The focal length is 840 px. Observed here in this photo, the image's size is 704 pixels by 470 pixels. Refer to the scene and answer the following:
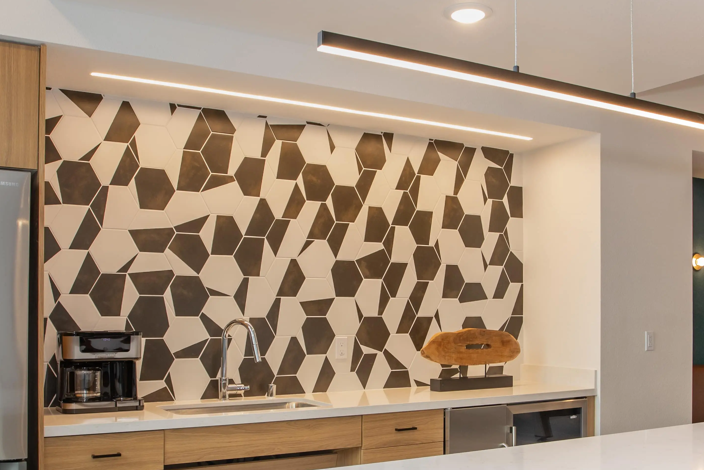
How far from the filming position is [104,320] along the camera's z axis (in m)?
3.79

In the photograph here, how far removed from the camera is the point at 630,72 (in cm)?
408

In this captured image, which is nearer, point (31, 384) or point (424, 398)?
point (31, 384)

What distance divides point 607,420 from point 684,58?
1.91 meters

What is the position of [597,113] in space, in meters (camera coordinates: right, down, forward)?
(1.32, -0.64, 4.54)

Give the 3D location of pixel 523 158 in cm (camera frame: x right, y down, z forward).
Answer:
(105, -45, 515)

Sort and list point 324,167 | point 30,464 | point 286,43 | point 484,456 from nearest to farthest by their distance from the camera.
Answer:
point 484,456 < point 30,464 < point 286,43 < point 324,167

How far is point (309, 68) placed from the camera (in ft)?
12.3

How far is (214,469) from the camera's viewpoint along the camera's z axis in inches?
134

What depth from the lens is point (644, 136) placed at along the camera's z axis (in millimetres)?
4788

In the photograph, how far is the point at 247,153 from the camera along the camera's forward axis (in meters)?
4.22

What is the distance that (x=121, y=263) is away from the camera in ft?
12.6

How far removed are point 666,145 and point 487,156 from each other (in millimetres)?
1025

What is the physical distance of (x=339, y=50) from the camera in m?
2.18

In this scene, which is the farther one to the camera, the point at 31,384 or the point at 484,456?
the point at 31,384

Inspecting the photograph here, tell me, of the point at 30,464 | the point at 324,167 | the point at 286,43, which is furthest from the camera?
the point at 324,167

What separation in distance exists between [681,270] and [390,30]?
2443mm

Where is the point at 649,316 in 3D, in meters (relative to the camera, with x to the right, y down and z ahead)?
(1.71, 0.47, 4.72)

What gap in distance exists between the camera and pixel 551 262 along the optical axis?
4889mm

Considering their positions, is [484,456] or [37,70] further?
[37,70]

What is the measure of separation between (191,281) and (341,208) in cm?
91

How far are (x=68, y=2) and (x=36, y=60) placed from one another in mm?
247

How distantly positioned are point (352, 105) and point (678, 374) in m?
2.52
